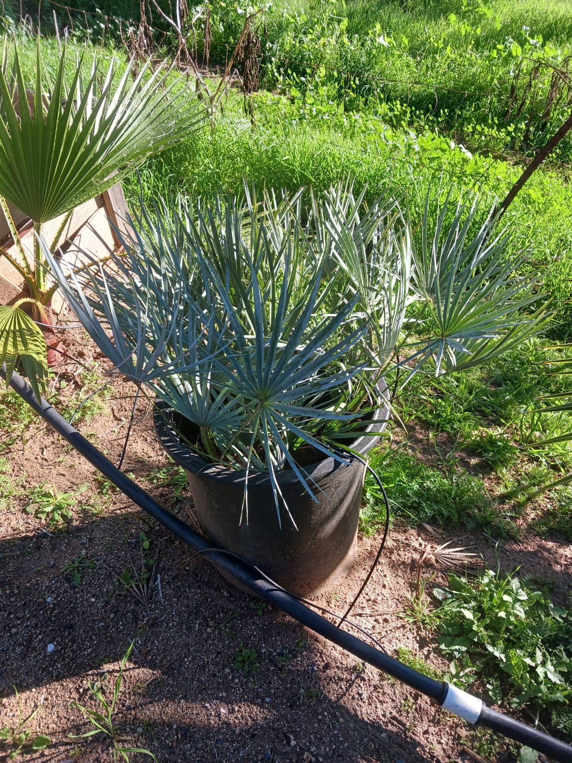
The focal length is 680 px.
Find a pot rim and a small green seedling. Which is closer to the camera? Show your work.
Pot rim: at (256, 475), depth ≈ 107.9 cm
Small green seedling: at (53, 504), depth ≈ 150.4 cm
Comparison: 107.9 < 150.4
Closer to the camera: pot rim
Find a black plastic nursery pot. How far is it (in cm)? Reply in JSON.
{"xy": [261, 529], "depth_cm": 117.7}
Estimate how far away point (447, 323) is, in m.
1.118
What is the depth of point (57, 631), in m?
1.288
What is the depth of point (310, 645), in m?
1.270
